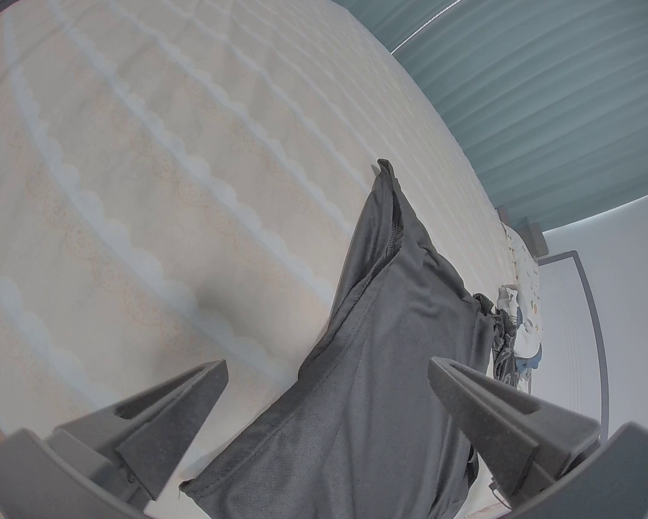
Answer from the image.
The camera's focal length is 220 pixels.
(1) Point <283, 215> is how far from the camera?
Solution: 18.1 cm
(2) Find out if point <297, 287> is farther than 30 cm from the camera
Reply YES or NO.
Solution: NO
(3) When you look at this photo, can you tell me which of the two, point <140, 200> or point <348, 276>, is positioned farther away from the camera that took it?
Solution: point <348, 276>
